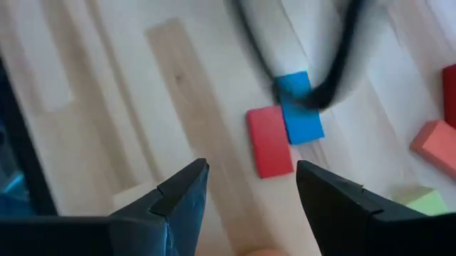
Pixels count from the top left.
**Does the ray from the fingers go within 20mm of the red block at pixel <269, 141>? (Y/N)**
N

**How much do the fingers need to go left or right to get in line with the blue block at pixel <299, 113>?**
50mm to the right

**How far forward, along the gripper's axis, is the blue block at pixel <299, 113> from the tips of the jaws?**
roughly 103mm

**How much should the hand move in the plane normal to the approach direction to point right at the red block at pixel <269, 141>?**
23mm to the right, then 25mm down

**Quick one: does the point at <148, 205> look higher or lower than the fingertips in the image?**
lower

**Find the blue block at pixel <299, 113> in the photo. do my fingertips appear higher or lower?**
lower

